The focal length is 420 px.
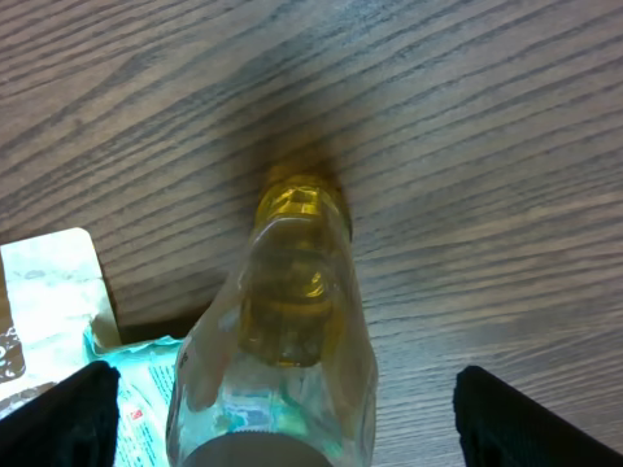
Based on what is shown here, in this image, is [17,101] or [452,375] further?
[452,375]

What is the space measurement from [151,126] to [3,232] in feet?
0.33

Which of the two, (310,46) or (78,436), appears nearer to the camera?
(78,436)

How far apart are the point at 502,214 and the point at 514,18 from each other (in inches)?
3.27

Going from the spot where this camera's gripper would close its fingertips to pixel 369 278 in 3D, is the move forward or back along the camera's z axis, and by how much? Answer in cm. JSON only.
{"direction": "forward", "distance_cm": 11.6}

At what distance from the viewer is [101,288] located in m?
0.21

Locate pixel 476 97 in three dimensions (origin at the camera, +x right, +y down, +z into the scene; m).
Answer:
(0.071, -0.058, 0.182)

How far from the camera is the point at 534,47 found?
0.17 meters

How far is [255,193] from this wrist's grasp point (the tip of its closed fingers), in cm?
11.9

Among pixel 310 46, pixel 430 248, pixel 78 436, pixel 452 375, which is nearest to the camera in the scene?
pixel 78 436

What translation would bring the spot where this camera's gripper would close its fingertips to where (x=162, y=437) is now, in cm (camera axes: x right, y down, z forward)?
(-7.3, 7.2, 12.0)

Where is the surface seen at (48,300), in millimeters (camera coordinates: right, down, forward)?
(-132, 34, 205)

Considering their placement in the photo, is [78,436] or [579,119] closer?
[78,436]

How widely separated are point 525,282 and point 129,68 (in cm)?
21.0

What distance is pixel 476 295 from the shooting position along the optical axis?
0.694 ft

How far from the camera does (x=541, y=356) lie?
221 millimetres

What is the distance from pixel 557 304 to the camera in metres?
0.21

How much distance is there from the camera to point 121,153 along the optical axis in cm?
19.4

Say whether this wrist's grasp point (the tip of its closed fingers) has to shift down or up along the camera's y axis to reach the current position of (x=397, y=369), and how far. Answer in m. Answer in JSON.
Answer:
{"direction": "down", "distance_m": 0.038}

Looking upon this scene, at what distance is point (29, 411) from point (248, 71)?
0.15 metres

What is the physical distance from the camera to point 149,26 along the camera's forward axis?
17.6 centimetres

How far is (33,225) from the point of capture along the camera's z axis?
207mm

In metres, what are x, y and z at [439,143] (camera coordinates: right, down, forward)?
(0.057, -0.040, 0.189)

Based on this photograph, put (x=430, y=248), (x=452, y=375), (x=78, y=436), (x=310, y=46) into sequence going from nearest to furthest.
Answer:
1. (x=78, y=436)
2. (x=310, y=46)
3. (x=430, y=248)
4. (x=452, y=375)

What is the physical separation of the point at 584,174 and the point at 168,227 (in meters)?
0.20

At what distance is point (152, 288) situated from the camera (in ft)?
0.71

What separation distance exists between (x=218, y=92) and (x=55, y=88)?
0.08 metres
